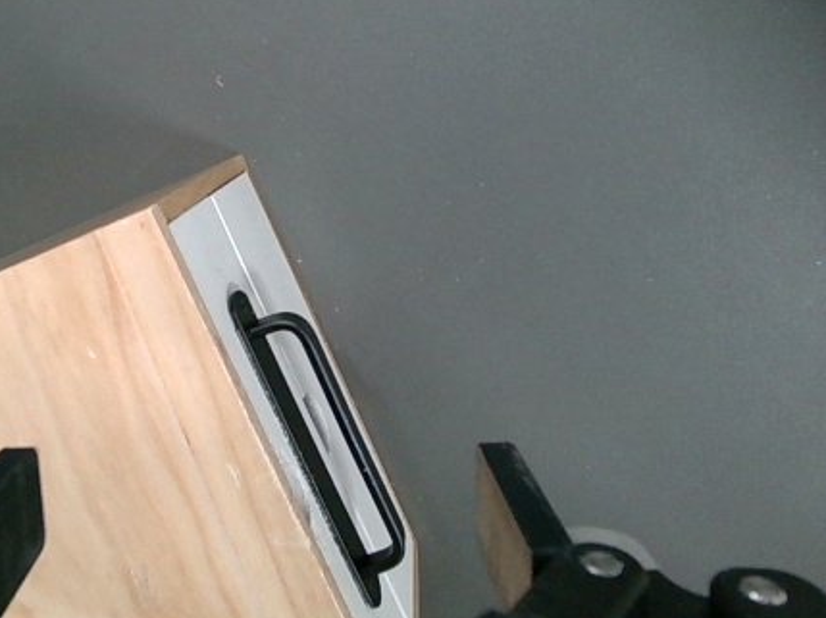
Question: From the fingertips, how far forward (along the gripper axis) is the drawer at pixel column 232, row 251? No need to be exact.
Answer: About 29 cm.

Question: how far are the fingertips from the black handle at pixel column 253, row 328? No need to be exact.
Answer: 25 cm, roughly.

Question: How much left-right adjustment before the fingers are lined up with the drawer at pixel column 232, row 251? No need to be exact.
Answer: 4 cm to the left, more or less.

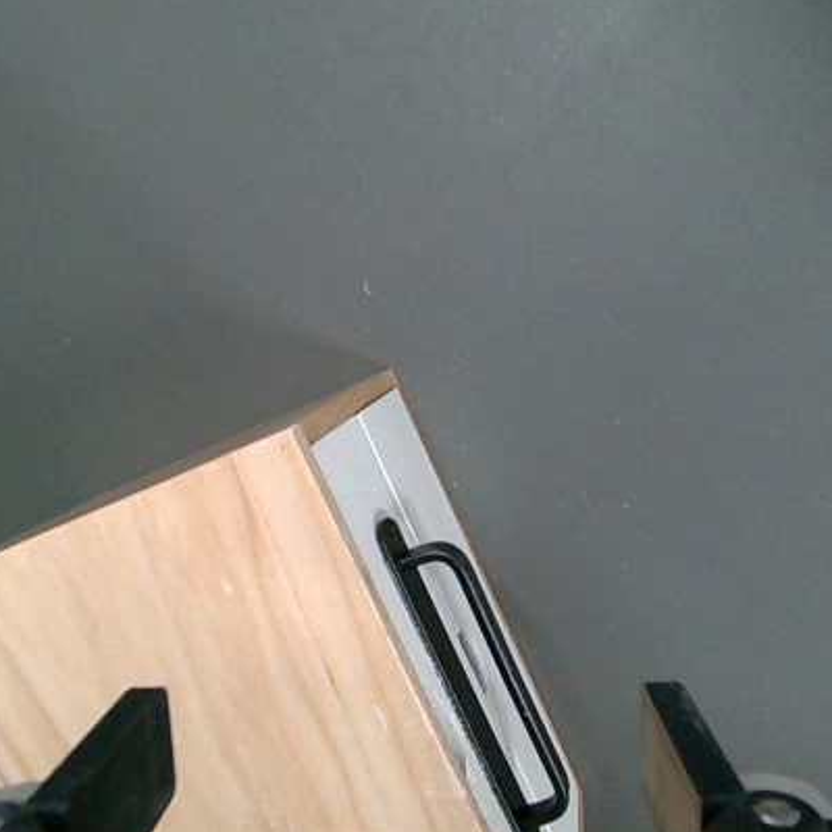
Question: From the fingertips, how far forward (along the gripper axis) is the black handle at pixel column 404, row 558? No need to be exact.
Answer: About 24 cm.

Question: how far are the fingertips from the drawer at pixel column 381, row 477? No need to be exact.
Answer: 28 cm, roughly.

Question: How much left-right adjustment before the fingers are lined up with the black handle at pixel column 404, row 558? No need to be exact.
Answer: 2 cm to the left, more or less.

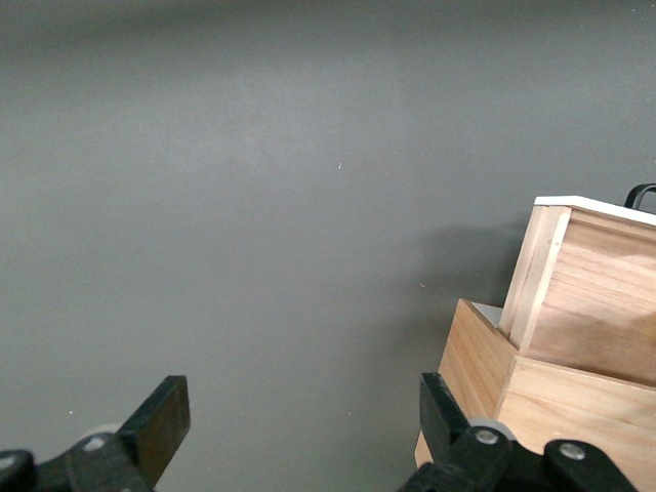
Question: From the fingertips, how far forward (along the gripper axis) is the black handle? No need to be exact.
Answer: About 24 cm.

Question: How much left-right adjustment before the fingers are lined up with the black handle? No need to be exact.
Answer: 32 cm to the right, more or less.

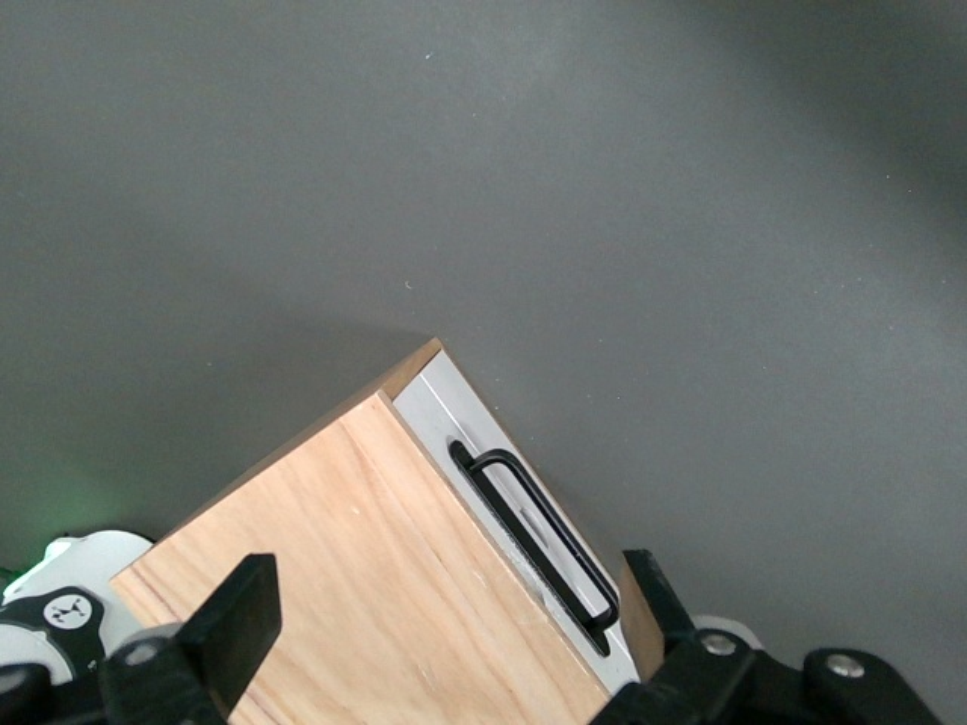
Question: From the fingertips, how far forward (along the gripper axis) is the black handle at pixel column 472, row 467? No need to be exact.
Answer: About 25 cm.

